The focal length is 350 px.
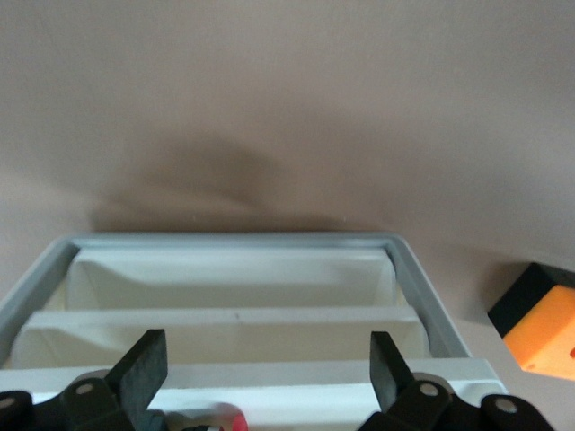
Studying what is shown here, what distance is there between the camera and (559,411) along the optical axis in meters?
0.475

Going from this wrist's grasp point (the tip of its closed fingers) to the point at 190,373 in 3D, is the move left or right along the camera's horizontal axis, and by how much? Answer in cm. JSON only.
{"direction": "left", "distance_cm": 3.8}

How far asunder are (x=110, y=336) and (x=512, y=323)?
346mm

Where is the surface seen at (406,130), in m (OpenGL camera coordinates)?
(0.084, 0.064, -0.252)

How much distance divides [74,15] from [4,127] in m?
0.098

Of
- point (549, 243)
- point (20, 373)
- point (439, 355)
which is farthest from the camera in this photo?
point (549, 243)

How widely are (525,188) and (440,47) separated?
0.140m

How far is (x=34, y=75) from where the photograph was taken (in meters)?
0.225

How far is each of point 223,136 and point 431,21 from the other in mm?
154

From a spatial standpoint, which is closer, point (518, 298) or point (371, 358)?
point (371, 358)

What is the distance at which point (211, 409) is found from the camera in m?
0.169

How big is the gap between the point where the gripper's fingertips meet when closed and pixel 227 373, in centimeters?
2.4

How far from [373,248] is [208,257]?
13.6 cm

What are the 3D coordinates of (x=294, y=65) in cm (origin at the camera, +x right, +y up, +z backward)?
(0.3, 10.0, -22.5)

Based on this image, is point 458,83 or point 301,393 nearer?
point 301,393

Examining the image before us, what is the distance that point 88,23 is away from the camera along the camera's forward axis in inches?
8.25

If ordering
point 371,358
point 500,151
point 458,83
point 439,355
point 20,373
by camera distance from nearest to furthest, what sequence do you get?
1. point 371,358
2. point 20,373
3. point 439,355
4. point 458,83
5. point 500,151

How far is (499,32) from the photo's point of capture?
0.715ft

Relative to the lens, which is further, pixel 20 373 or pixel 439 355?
pixel 439 355

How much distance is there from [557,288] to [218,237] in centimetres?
29.5

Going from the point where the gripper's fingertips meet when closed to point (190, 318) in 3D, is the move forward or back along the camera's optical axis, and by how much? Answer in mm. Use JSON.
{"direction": "forward", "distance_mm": 56}

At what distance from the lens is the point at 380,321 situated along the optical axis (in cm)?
22.7

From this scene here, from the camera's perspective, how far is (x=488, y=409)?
0.311 feet

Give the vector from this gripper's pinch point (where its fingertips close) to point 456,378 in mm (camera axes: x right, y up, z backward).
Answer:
(96, -20, -14)

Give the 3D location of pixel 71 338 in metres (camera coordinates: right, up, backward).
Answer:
(-0.138, -0.076, -0.218)

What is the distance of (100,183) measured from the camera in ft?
0.881

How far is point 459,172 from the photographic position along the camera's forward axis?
0.271m
